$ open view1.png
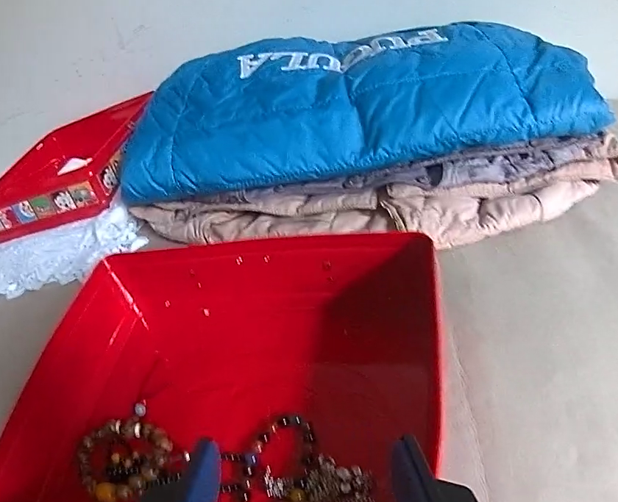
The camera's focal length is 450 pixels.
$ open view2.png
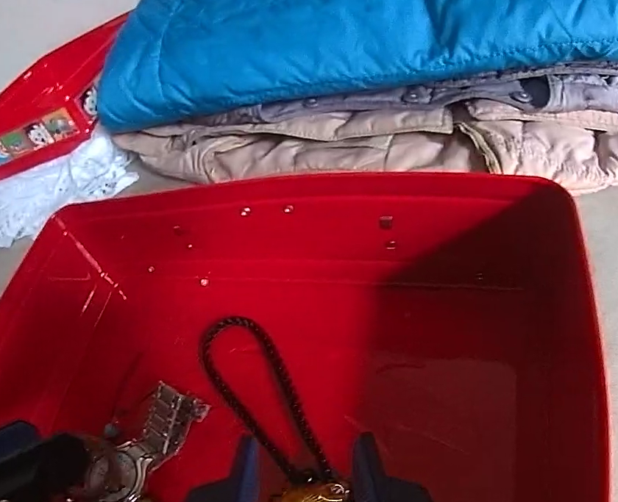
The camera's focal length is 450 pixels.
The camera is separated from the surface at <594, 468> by 0.085 m.
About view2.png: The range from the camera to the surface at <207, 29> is 0.276 m.
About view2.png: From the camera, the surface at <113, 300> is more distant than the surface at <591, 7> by 0.071 m.
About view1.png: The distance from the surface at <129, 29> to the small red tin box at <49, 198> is 0.293 m.
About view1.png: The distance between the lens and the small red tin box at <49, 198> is 0.492 m.
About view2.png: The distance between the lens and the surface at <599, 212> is 0.209 m.
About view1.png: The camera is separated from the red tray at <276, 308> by 0.339 m.
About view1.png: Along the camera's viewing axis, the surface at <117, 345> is 0.339 m out.
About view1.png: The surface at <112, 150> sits 0.516 m from the camera.
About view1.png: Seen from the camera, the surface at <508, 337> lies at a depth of 0.276 m.
